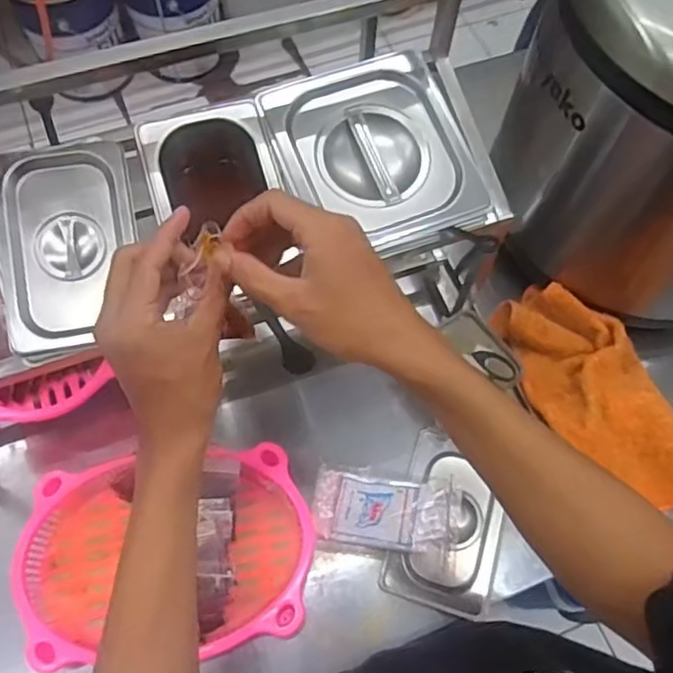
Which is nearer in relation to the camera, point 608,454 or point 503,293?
point 608,454

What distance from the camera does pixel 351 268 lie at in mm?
382

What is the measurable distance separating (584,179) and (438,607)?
48.9cm

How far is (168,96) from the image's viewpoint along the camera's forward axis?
2.121 metres

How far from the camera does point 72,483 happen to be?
66.8 cm

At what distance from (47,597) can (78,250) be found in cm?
36.2

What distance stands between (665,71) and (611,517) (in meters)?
0.382

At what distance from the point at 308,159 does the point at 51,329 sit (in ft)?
0.853

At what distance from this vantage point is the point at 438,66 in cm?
62.5

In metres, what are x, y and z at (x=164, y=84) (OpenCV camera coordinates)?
(-0.561, -0.820, 2.111)

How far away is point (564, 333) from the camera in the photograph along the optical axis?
752mm

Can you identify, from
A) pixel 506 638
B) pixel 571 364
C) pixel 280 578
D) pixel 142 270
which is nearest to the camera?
pixel 142 270

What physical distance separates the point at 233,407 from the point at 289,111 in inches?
22.06

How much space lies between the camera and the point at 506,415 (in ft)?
1.280

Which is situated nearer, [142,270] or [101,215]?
[142,270]

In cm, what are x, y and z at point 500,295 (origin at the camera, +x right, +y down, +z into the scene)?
(21.1, -5.3, 83.4)

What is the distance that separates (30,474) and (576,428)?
2.006 ft

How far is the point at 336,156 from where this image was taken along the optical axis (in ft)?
1.952

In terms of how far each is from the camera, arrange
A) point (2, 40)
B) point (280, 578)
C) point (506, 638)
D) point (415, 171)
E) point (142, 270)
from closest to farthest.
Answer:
point (142, 270)
point (506, 638)
point (415, 171)
point (280, 578)
point (2, 40)

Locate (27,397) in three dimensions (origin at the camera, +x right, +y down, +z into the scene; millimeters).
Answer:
(-322, 63, 674)

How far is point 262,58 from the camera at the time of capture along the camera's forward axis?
2.173 m

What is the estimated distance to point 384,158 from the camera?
58.7 cm

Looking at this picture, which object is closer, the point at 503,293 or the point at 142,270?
the point at 142,270
